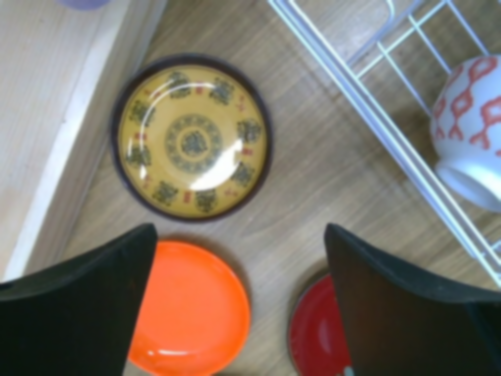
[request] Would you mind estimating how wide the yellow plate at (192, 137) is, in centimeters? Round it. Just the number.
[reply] 15
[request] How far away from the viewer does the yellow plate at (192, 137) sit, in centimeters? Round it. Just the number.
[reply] 29
